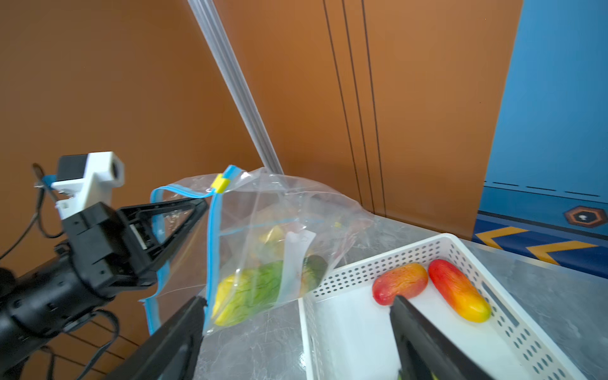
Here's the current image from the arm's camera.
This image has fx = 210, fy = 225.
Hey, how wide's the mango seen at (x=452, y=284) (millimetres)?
Maybe 54 mm.

